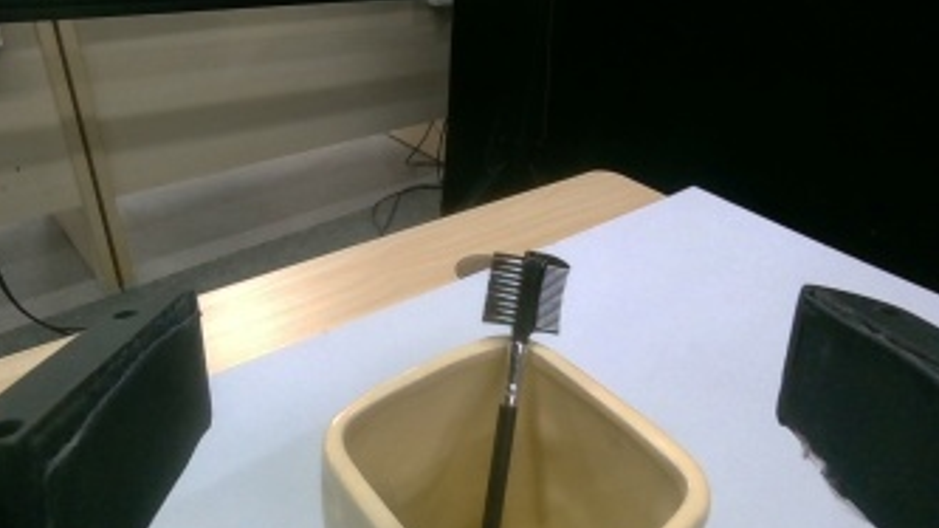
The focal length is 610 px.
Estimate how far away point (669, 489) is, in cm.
16.4
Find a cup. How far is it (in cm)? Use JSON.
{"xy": [370, 495], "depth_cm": 14.6}
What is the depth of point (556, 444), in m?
0.202
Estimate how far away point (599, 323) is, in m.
0.392
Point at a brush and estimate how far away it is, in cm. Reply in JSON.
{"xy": [525, 295], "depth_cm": 18.8}
